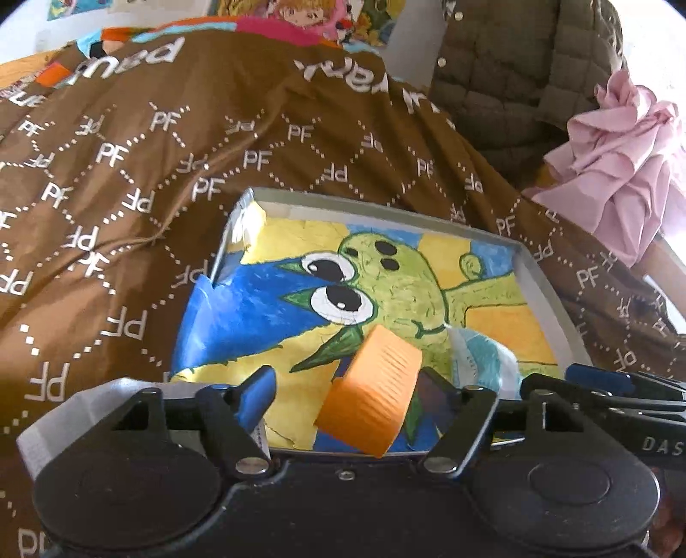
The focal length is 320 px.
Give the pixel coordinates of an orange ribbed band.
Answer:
(372, 395)

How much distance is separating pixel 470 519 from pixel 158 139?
0.384m

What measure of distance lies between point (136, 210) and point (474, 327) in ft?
1.134

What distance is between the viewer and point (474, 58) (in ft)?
1.685

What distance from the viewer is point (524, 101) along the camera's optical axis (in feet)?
1.620

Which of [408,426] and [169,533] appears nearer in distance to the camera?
[169,533]

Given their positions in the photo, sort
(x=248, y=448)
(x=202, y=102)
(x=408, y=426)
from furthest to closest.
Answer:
(x=202, y=102), (x=408, y=426), (x=248, y=448)

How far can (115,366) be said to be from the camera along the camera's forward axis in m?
0.163

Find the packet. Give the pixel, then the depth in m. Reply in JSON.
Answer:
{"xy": [479, 361], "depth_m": 0.219}

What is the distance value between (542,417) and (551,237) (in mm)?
382

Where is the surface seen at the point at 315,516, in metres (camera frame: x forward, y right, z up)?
(0.047, -0.006, -0.039)

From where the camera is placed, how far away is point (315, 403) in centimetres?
20.6

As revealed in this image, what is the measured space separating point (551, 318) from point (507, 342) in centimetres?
7.3

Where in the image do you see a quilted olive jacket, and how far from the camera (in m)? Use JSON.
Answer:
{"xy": [514, 65], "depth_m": 0.467}

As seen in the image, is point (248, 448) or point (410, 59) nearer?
point (248, 448)

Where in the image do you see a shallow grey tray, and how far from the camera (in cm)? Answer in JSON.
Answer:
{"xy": [385, 210], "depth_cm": 33.6}

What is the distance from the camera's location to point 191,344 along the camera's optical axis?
17.2 centimetres

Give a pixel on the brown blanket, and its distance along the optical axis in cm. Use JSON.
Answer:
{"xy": [129, 172], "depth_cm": 25.1}

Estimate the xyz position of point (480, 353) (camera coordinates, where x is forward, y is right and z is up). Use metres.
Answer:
(0.222, 0.099, -0.043)

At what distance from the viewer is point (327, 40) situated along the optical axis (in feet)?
1.418

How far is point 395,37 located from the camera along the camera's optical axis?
2.333 ft

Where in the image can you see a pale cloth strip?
(86, 408)

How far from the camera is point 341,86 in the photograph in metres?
0.395
